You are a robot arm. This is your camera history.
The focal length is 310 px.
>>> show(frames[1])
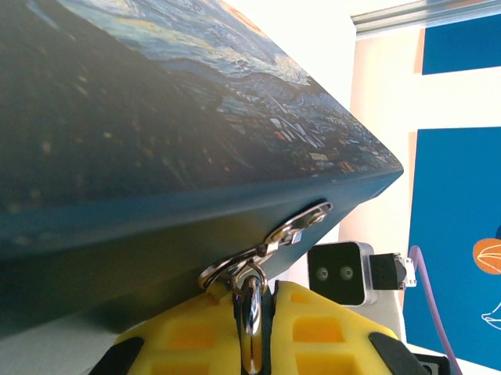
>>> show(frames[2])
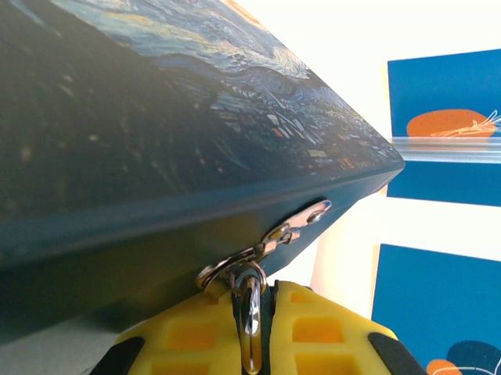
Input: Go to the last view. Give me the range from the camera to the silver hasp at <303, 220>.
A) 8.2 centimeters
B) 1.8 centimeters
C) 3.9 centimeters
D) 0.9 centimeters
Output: A
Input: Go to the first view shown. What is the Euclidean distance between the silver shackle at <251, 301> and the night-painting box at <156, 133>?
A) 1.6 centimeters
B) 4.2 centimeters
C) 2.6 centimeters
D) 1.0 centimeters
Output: B
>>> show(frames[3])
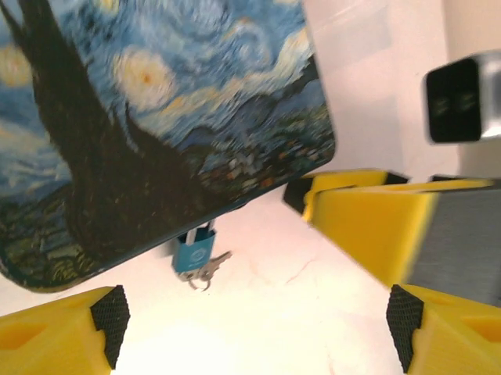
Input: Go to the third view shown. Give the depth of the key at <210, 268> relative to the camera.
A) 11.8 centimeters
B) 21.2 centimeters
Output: B
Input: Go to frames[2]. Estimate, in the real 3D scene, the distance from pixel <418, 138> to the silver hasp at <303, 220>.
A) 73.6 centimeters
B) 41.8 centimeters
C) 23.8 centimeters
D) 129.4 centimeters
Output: A
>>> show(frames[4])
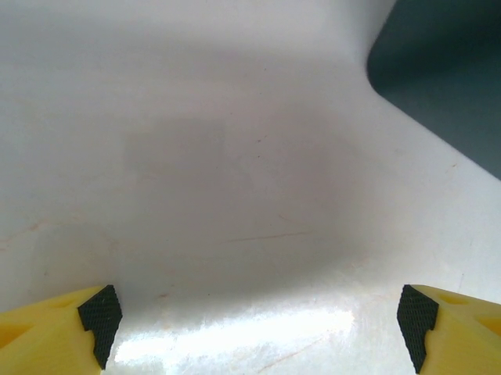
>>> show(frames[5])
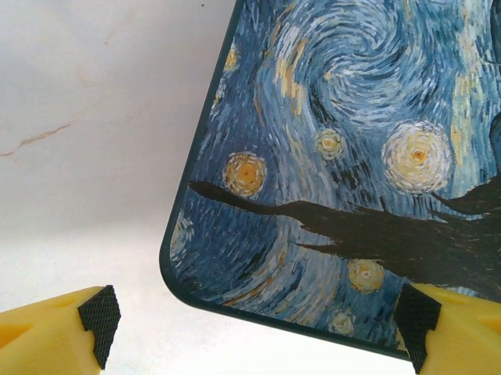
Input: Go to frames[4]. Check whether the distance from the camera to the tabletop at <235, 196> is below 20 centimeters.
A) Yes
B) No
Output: A
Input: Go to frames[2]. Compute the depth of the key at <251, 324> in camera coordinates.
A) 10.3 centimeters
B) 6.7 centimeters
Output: B
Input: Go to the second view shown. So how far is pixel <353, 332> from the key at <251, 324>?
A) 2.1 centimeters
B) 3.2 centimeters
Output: A
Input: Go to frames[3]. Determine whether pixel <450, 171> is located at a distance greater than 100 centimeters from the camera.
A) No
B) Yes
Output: A
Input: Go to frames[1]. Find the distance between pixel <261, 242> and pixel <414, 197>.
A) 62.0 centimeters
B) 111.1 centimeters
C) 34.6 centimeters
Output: A
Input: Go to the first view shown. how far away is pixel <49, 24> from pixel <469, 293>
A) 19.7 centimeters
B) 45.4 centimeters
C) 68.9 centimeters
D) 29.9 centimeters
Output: C
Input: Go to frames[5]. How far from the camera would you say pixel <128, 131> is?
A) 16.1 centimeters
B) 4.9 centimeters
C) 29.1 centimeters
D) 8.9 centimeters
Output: A
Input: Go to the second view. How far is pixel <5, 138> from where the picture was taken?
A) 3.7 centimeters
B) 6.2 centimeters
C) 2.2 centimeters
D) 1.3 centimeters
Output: A
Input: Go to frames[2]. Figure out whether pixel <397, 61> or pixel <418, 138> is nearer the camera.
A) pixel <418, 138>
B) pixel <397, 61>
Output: B
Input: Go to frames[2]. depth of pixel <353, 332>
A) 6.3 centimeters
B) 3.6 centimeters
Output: A
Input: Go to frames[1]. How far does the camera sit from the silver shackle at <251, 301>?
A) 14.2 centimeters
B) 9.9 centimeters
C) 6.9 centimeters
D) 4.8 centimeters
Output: C
